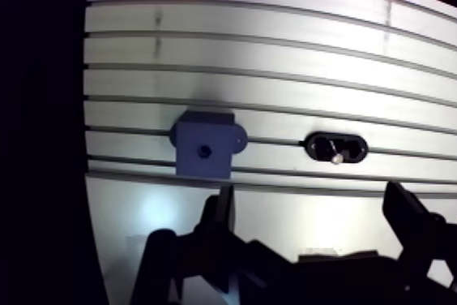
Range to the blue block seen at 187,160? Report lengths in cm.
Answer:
approximately 40.6 cm
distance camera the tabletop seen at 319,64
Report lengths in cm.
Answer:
approximately 44.2 cm
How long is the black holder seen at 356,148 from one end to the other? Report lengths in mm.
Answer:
approximately 111 mm
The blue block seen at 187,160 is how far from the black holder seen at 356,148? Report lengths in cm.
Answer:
approximately 25.1 cm
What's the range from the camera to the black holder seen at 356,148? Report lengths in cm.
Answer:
approximately 45.8 cm
